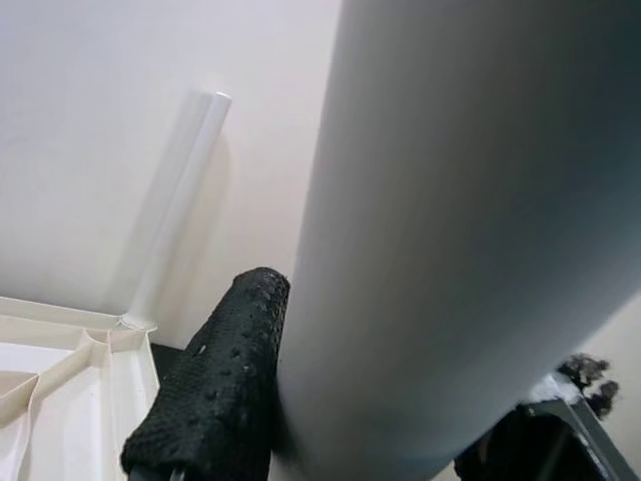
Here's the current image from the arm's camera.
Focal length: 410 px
Along the camera's viewing axis, the point at x=266, y=332 is 71 millimetres out.
Taking the point at x=476, y=392 as the reference, the point at x=184, y=161 is farther away by 574 millimetres.
Between the point at x=183, y=314 and the point at x=446, y=348, the more distant from the lens is the point at x=183, y=314.
The camera's distance to the point at x=88, y=269 comes out to 604 millimetres.
Straight-line distance, the point at x=446, y=348 to the point at x=88, y=269: 664 millimetres.
The point at x=259, y=369 appears at a camera distance of 63 millimetres.
Straight-line distance, the point at x=183, y=314 to the point at x=476, y=392: 695 millimetres.
